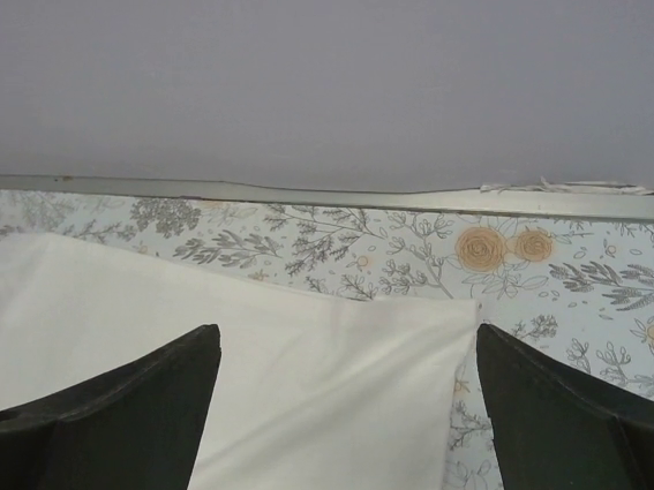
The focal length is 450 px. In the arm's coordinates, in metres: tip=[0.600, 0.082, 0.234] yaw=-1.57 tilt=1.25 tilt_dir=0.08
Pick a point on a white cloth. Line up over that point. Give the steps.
White cloth: at (323, 446)
Going straight down, the gripper lands at: (412, 402)
Offset right in the image ≈ -0.069 m
Offset up in the image ≈ -0.032 m
Image right, in the arm's axes = (cos(yaw), sin(yaw)) = (cos(-1.57), sin(-1.57)) = (0.001, -1.000)
Image up, in the arm's axes = (-sin(yaw), cos(yaw)) = (1.000, 0.001)
Move = offset right × image right + offset up × image up = -0.069 × (0.001, -1.000) + (-0.032) × (1.000, 0.001) = (-0.032, 0.069) m
Goal = tip + move = (0.600, 0.082) + (-0.032, 0.069) = (0.568, 0.151) m
Distance to move = √((-0.032)² + 0.069²) = 0.076 m
Lined up before moving (within 0.02 m)? 0.076 ≥ 0.02, so no
